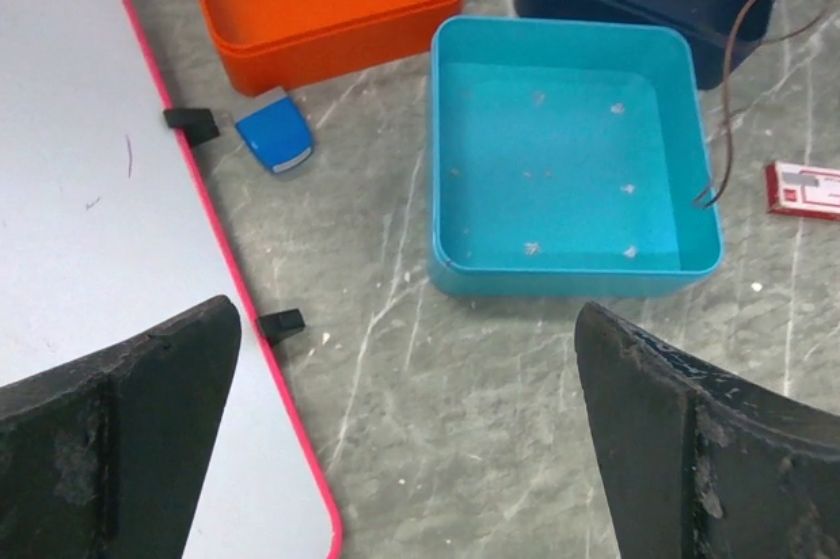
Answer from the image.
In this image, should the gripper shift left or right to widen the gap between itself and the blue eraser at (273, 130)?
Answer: right
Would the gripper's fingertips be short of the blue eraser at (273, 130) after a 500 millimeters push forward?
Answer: no
